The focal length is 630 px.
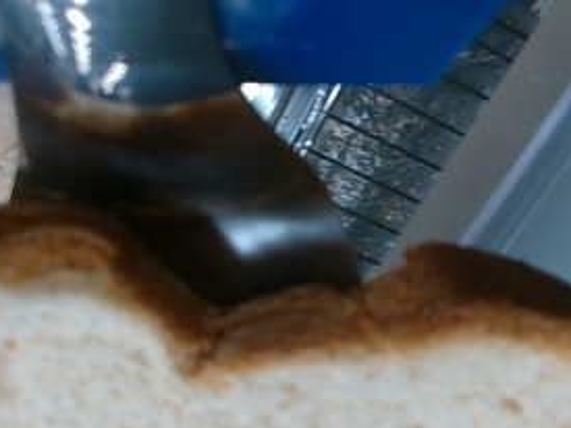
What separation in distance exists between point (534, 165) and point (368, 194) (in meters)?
0.191

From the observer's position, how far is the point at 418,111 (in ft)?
1.119

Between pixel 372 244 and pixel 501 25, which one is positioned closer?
pixel 501 25

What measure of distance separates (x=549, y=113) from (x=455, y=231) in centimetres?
4.0

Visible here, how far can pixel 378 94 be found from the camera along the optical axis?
1.100ft

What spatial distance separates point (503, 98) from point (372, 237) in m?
0.196

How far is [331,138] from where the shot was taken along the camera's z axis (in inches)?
13.41

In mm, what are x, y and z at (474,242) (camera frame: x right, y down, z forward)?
(52, 8, 177)

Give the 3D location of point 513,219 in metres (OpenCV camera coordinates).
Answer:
(0.062, 0.001, 0.173)

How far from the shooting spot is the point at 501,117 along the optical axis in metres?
0.175

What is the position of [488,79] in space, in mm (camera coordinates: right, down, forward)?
(107, -70, 335)

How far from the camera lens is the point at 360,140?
13.59 inches

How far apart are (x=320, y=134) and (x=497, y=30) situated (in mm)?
103

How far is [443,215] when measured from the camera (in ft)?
0.602

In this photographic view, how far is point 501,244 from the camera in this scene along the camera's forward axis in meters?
0.176

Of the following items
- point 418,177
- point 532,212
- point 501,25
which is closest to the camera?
point 532,212

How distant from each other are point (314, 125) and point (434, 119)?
66 millimetres

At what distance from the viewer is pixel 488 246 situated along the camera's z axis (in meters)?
0.177

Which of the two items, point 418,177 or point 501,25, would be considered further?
point 418,177

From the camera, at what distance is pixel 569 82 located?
162 mm

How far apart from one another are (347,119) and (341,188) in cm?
4.0

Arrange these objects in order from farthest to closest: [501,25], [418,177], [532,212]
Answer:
1. [418,177]
2. [501,25]
3. [532,212]
